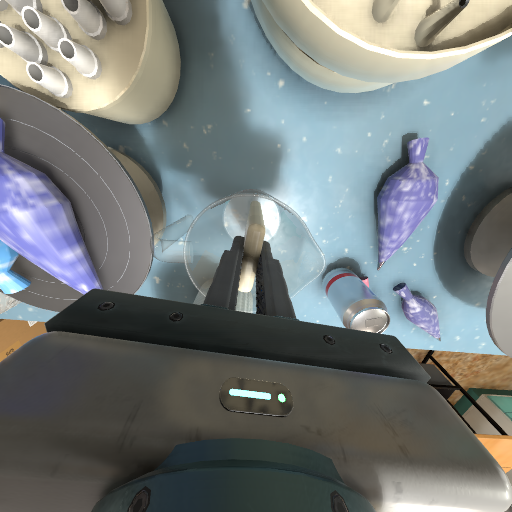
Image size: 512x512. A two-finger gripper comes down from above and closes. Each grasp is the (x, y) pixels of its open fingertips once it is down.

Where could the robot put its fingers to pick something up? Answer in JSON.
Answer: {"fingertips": [[400, 322], [437, 301]]}

